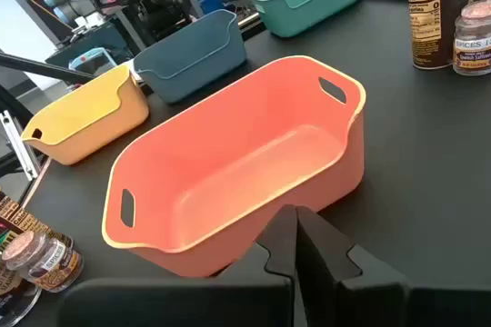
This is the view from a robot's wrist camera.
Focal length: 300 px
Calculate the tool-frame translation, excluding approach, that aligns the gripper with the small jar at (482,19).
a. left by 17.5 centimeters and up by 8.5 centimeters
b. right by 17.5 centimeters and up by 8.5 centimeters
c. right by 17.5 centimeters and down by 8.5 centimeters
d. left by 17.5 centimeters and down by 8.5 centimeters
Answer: b. right by 17.5 centimeters and up by 8.5 centimeters
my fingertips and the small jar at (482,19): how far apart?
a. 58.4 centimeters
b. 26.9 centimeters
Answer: b. 26.9 centimeters
